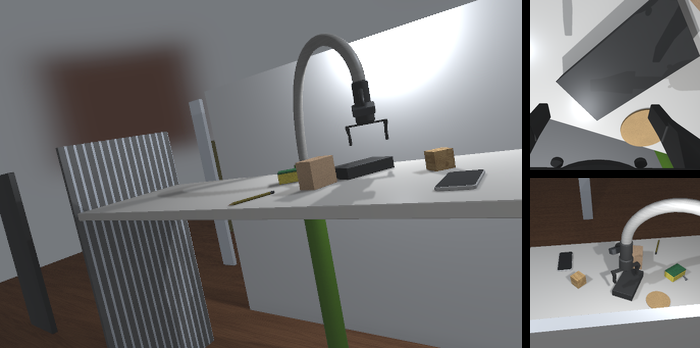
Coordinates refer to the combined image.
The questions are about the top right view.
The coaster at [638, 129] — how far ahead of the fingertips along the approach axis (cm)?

8 cm.

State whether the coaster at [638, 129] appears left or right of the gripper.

Right.

